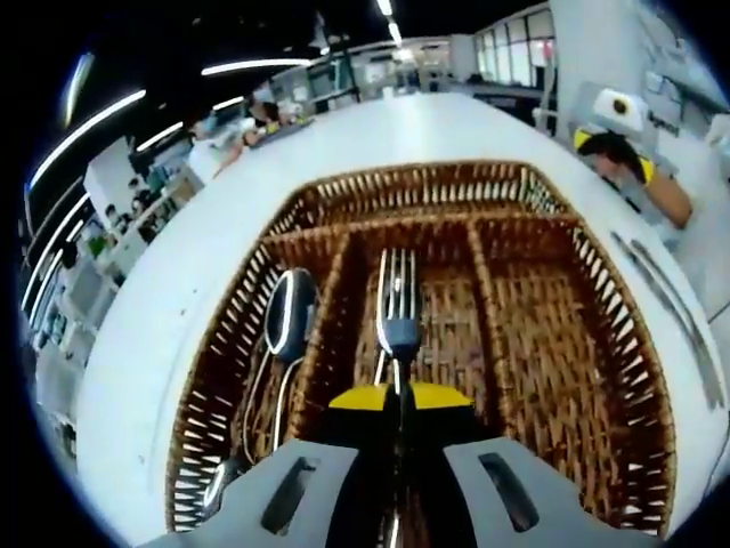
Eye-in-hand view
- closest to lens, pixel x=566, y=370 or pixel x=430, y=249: pixel x=566, y=370
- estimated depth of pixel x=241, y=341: 15.1 cm
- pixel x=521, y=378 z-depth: 11.5 cm
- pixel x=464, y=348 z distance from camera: 13.4 cm
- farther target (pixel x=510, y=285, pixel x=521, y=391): pixel x=510, y=285
